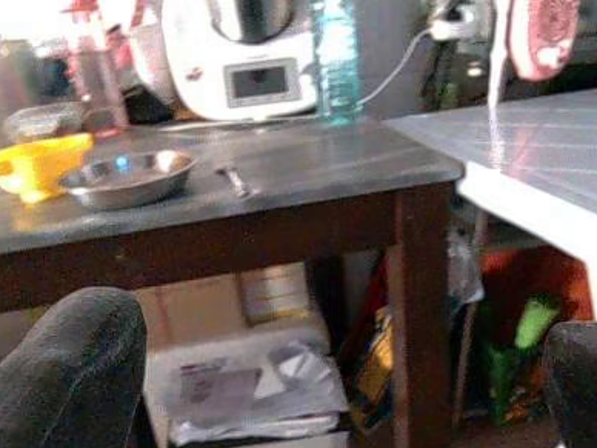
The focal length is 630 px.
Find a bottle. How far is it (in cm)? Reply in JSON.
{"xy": [331, 6], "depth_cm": 88.6}
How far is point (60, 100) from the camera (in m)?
1.15
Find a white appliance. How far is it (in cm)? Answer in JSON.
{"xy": [230, 80], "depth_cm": 100.7}
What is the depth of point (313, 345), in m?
1.23
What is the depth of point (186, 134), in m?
1.00
